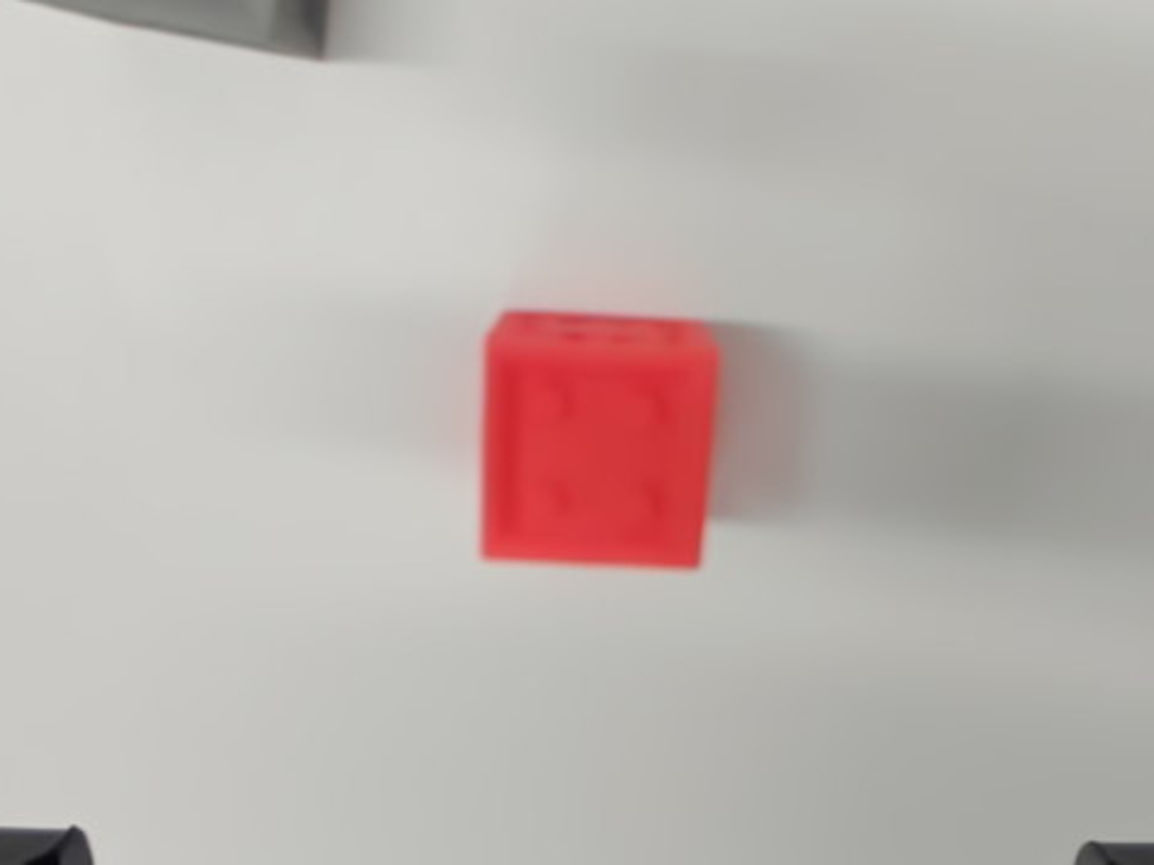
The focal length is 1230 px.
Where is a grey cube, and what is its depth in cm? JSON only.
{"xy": [265, 6], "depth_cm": 25.9}
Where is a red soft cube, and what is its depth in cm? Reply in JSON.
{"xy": [600, 417], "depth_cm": 28.3}
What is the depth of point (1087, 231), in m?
0.320
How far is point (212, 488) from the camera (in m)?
0.340
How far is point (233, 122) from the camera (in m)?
0.312
